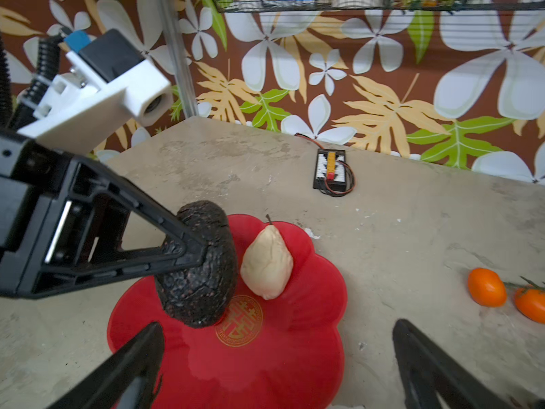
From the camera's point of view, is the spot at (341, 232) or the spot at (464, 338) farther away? the spot at (341, 232)
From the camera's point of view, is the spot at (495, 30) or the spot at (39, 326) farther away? the spot at (495, 30)
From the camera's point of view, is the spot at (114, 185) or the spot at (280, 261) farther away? the spot at (280, 261)
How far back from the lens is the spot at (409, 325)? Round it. 9 cm
